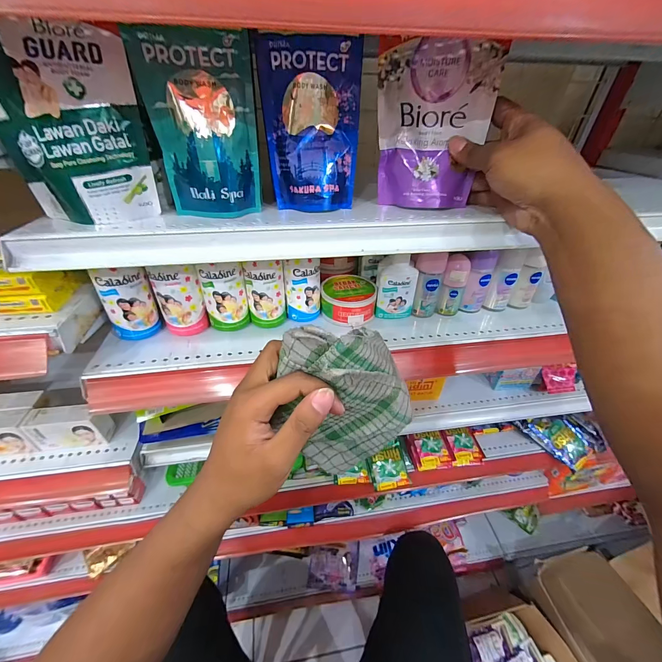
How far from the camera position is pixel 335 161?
1.055ft

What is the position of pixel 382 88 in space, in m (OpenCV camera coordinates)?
(0.052, -0.244, 0.310)

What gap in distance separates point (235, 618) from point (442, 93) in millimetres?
1243

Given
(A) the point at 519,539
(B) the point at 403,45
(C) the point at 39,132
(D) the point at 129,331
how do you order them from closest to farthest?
(C) the point at 39,132 < (B) the point at 403,45 < (D) the point at 129,331 < (A) the point at 519,539

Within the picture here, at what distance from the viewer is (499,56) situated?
11.00 inches

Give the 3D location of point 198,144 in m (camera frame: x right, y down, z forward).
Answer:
(-0.121, -0.170, 0.281)

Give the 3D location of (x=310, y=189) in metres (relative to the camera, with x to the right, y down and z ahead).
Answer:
(-0.022, -0.148, 0.324)

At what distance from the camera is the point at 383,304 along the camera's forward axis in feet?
1.41

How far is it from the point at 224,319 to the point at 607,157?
2.550 feet

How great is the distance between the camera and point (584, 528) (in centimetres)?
102.0

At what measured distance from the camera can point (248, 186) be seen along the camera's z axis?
31.5cm

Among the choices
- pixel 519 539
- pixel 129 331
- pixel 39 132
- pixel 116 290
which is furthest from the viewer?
pixel 519 539

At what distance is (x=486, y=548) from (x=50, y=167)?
1357 mm

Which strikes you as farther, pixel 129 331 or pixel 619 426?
pixel 129 331

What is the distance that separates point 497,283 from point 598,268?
0.22 meters

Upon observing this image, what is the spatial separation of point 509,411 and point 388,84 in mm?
542

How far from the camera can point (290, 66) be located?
10.79 inches

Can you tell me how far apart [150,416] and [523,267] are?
558mm

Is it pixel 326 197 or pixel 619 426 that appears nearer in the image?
pixel 619 426

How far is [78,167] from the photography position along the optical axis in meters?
0.27

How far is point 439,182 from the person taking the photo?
1.101ft

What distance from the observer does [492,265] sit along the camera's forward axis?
41.9cm
